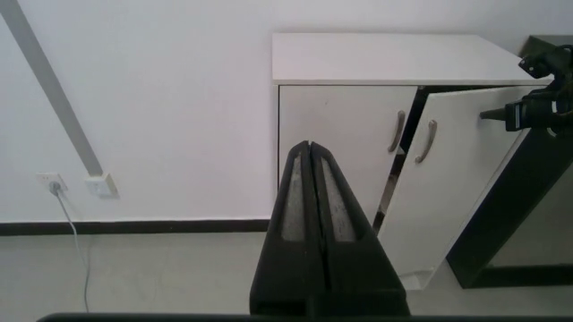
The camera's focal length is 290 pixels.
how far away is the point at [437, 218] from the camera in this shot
81.4 centimetres
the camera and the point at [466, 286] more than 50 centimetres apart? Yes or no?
Yes
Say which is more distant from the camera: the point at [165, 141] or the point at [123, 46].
The point at [165, 141]
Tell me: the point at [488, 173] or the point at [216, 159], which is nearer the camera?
The point at [488, 173]
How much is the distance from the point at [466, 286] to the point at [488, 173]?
60.5 centimetres
